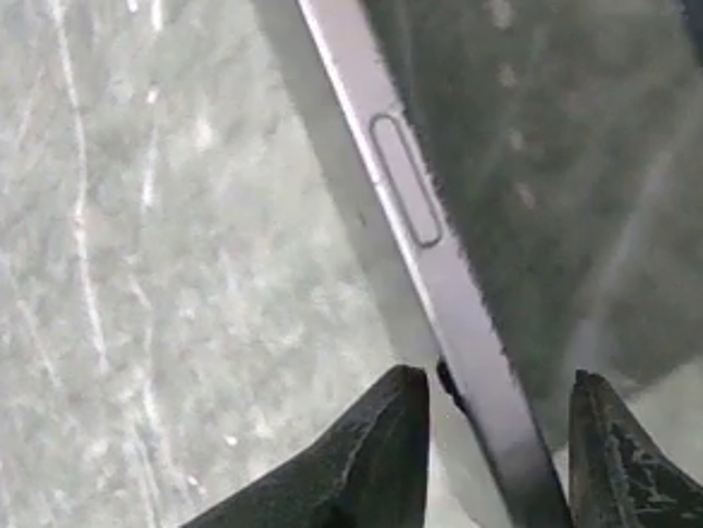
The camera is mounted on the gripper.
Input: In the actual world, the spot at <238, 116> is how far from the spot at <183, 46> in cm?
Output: 2.3 centimetres
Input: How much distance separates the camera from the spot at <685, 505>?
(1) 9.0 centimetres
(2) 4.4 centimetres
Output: 1
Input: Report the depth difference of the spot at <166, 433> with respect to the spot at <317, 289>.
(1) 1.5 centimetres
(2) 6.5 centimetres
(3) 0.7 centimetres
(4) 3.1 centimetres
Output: 2
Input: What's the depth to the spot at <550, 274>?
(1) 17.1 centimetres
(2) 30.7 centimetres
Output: 1
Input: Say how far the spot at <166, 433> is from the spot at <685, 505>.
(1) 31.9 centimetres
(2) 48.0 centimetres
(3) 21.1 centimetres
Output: 3
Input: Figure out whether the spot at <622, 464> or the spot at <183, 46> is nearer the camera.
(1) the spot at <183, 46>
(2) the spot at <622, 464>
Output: 2
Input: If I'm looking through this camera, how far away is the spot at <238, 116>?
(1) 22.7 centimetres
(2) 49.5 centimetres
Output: 1
